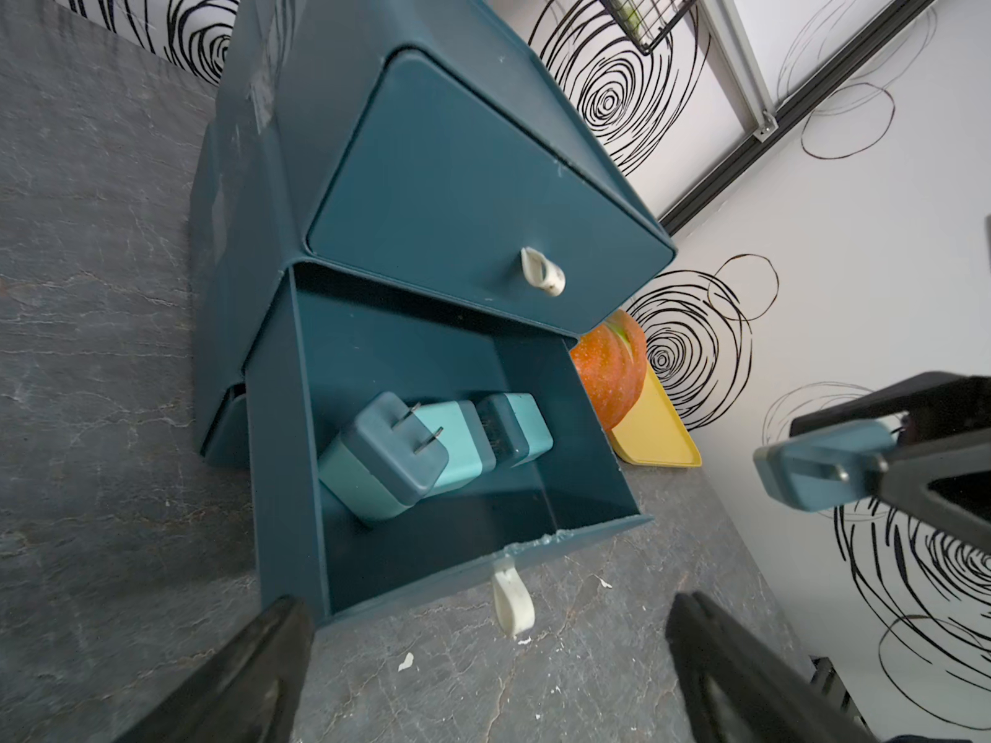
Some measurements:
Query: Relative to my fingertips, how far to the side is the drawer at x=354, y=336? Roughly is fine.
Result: left by 77 millimeters
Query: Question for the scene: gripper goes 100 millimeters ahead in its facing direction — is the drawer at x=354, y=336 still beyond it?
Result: yes
